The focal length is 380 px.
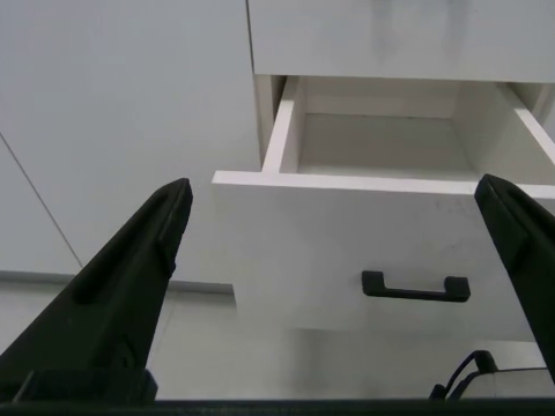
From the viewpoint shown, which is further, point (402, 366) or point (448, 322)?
point (402, 366)

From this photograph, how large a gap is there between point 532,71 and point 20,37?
60.3 centimetres

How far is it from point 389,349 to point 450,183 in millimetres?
518

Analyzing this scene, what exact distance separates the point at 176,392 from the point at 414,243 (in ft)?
1.83

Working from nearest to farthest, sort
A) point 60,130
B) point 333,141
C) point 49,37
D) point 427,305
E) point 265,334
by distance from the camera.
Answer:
point 427,305 < point 49,37 < point 60,130 < point 333,141 < point 265,334

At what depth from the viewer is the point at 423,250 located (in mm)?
331

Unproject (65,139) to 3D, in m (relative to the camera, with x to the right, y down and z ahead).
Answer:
(-0.297, -0.096, 0.558)

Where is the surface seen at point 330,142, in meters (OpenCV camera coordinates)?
(0.090, -0.110, 0.638)

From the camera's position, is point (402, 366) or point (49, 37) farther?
point (402, 366)

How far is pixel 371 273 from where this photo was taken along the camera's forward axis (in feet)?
1.17

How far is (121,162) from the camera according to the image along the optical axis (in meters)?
0.57

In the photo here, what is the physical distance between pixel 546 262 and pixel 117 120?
21.11 inches

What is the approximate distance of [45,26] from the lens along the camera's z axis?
0.46 metres

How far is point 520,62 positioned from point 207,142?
1.314ft

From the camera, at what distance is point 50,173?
0.60m

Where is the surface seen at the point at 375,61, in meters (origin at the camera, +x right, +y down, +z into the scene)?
(0.114, -0.170, 0.434)

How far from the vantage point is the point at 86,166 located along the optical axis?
58.4 cm

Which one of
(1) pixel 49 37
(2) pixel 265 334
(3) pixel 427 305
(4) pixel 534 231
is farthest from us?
(2) pixel 265 334

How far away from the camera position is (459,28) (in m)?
0.40

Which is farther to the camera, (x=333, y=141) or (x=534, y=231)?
(x=333, y=141)

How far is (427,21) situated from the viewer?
40.1cm

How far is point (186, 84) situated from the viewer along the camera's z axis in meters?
0.48

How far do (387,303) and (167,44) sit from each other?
384 millimetres
